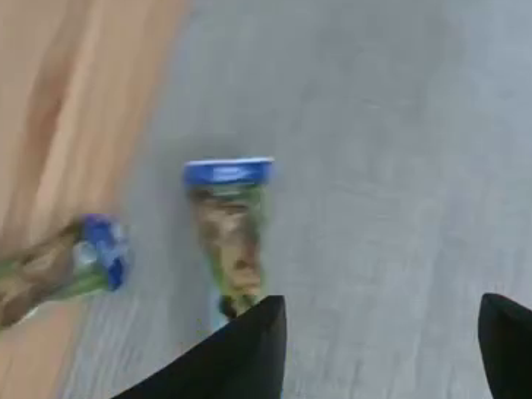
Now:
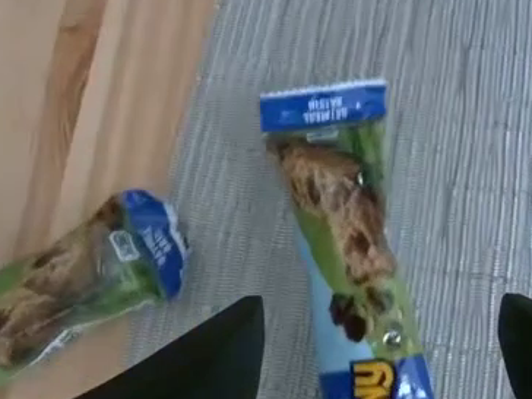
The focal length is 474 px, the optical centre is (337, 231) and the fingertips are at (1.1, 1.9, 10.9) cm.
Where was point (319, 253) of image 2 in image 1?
[215, 269]
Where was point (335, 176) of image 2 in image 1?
[229, 220]
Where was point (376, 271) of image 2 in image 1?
[249, 284]
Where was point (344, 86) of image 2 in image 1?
[241, 161]
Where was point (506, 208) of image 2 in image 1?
[338, 247]
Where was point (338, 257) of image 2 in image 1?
[226, 273]
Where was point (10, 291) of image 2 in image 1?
[5, 278]
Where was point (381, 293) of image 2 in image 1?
[251, 296]
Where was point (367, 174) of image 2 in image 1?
[250, 221]
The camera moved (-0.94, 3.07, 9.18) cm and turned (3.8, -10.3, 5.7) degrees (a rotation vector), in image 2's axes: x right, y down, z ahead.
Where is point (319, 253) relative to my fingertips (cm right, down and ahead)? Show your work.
In image 1: (215, 269)
Lens distortion: small
Without the rotation = (215, 269) rotated by (-3.8, 10.3, -5.7) degrees = (308, 307)
Parallax in y = 307 − 253 = 54 px
Pixels from centre = 307 − 231 = 76 px
Depth = (focal length × move down − pixels from centre × move ahead) / parallax = (474 × 3.07 − 76 × 9.18) / 54 = (1455.18 − 697.68) / 54 = 757.5 / 54 = 14.0 cm
Right of the camera = (x − centre x) × depth / focal length = (319 − 337) × 14.0 / 474 = -0.5 cm
Down from the camera = (y − centre y) × depth / focal length = (253 − 231) × 14.0 / 474 = 0.6 cm
From the fingertips = (right, down, depth) − fingertips = (-0.5, 0.6, 14.0) − (1.1, 1.9, 10.9) = (-1.6, -1.3, 3.1) cm
Between the fingers? no
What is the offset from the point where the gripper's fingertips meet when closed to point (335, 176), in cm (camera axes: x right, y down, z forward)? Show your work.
In image 1: (229, 220)
Lens distortion: small
Without the rotation = (229, 220) rotated by (-3.8, 10.3, -5.7) degrees = (317, 258)
Parallax in y = 258 − 176 = 82 px
Pixels from centre = 258 − 231 = 27 px
Depth = (focal length × move down − pixels from centre × move ahead) / parallax = (474 × 3.07 − 27 × 9.18) / 82 = (1455.18 − 247.86) / 82 = 1207.32 / 82 = 14.7 cm
Right of the camera = (x − centre x) × depth / focal length = (335 − 337) × 14.7 / 474 = -0.1 cm
Down from the camera = (y − centre y) × depth / focal length = (176 − 231) × 14.7 / 474 = -1.7 cm
From the fingertips = (right, down, depth) − fingertips = (-0.1, -1.7, 14.7) − (1.1, 1.9, 10.9) = (-1.2, -3.6, 3.8) cm
Between the fingers? no
